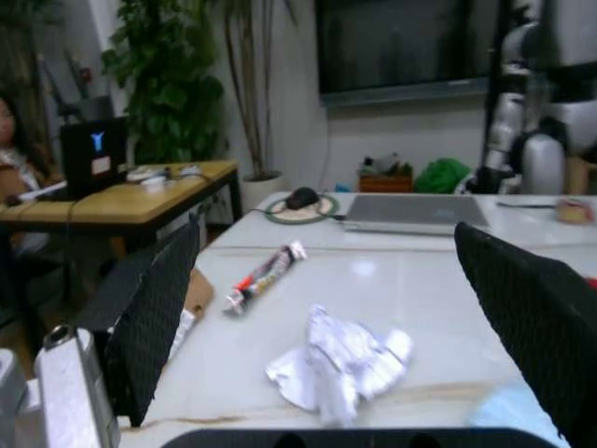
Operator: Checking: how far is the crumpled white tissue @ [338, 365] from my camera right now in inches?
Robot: 12.6
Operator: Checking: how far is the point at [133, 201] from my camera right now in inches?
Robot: 50.5
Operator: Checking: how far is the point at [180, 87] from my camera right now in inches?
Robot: 95.6
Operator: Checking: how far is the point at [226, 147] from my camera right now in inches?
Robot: 117.1
